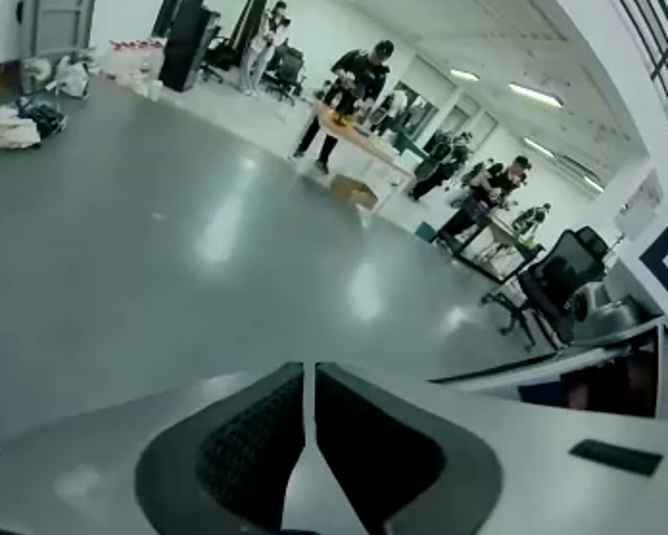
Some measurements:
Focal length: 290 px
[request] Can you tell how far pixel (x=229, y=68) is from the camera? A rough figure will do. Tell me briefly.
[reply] 4.5 meters.
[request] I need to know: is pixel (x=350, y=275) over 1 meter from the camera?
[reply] yes
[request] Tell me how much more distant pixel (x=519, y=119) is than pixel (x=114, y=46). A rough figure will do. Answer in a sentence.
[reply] Pixel (x=519, y=119) is farther by 3.5 meters.
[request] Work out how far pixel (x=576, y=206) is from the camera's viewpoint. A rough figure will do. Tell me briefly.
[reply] Approximately 5.3 meters.
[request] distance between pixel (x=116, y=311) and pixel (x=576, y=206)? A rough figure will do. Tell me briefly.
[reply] Roughly 7.5 meters in a straight line.
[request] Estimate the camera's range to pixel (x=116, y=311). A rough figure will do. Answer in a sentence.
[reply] Pixel (x=116, y=311) sits about 0.8 meters away.
